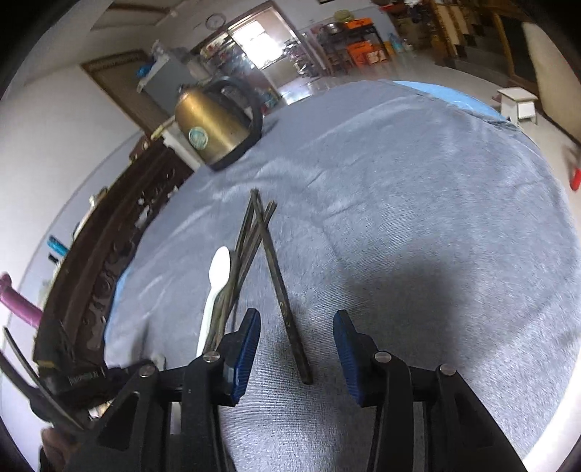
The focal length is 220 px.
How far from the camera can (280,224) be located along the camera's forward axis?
0.757ft

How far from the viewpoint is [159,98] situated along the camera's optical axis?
1.868 metres

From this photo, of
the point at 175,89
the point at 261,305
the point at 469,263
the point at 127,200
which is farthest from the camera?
the point at 175,89

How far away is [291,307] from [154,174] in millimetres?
851

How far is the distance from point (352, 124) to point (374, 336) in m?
0.290

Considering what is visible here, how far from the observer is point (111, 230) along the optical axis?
503mm

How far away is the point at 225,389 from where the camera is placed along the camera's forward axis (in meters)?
0.066

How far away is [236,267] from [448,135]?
0.270 meters

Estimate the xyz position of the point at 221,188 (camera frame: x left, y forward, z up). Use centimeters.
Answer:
(13.9, 39.3, 12.8)

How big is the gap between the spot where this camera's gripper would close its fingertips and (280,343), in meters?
0.040

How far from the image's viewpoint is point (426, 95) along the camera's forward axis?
0.233m

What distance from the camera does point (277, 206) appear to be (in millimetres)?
254

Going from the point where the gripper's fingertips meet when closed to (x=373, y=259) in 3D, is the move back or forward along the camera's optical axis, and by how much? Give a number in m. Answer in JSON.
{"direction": "forward", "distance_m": 0.022}

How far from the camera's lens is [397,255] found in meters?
0.142

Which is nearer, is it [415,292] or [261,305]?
[415,292]

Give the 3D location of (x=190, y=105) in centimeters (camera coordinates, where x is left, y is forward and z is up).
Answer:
(22.6, 36.2, 32.5)

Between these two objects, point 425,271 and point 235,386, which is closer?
point 235,386

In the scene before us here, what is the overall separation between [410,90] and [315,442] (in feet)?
1.538

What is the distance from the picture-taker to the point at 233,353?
81 mm

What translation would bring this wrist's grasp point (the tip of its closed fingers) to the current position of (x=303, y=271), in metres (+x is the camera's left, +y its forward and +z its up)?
(-0.006, 0.051, 0.024)

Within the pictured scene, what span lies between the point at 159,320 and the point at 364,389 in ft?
0.981

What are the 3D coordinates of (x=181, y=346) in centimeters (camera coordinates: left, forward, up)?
(12.8, 21.3, -10.1)

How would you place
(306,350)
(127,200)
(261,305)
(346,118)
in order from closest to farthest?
(306,350) → (261,305) → (346,118) → (127,200)

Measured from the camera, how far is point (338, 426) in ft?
0.331

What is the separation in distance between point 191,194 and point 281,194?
343mm

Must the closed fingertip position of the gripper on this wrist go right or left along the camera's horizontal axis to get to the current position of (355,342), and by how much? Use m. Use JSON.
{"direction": "right", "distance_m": 0.024}

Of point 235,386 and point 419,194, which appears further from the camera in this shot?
point 419,194
